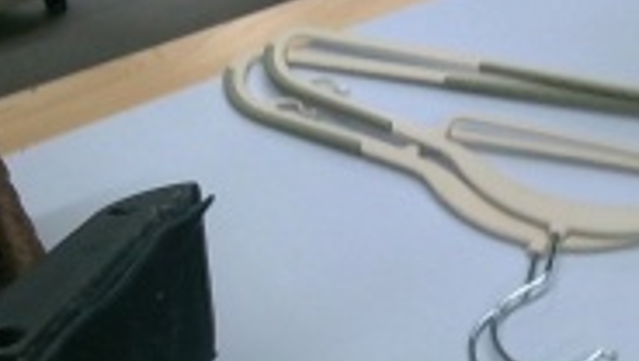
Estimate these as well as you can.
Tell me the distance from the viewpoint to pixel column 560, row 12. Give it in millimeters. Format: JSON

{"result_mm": 501}

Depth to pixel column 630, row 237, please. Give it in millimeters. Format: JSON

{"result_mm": 329}

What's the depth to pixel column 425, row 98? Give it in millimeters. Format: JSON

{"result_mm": 434}

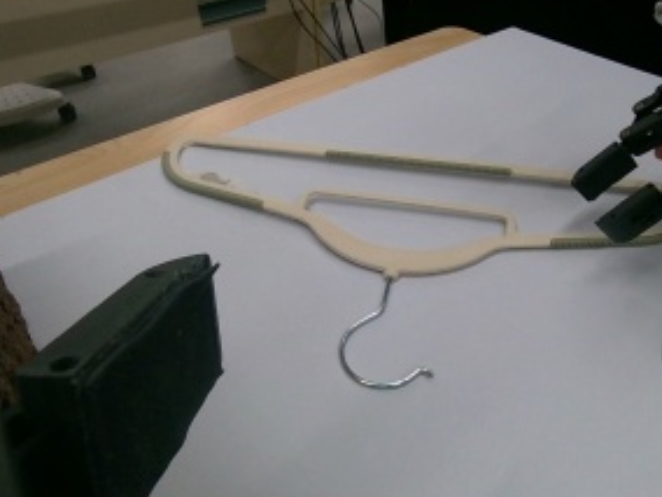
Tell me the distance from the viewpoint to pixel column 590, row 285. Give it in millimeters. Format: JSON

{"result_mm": 296}

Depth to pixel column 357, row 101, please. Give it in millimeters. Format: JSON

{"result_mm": 492}

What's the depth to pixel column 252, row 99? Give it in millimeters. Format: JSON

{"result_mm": 548}

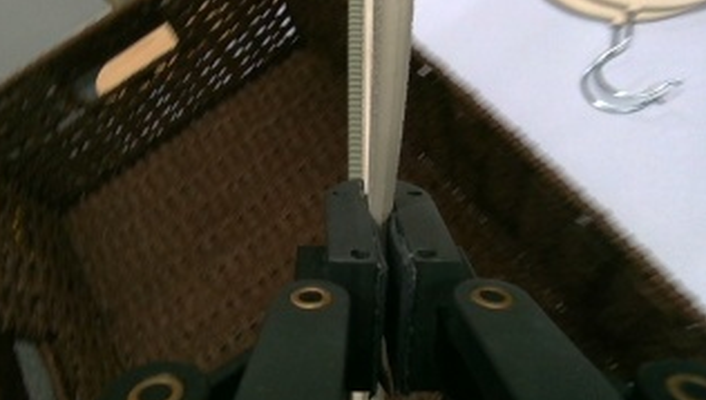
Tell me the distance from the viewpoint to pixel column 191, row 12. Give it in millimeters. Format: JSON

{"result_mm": 334}

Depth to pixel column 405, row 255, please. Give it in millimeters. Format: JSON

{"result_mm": 83}

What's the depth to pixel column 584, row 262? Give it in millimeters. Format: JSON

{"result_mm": 224}

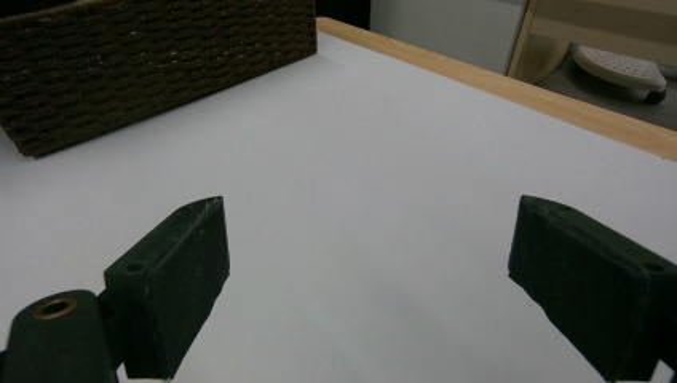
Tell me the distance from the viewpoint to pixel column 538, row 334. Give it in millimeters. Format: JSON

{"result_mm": 204}

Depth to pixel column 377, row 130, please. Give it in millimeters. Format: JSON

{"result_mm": 363}

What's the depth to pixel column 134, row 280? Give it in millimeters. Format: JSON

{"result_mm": 62}

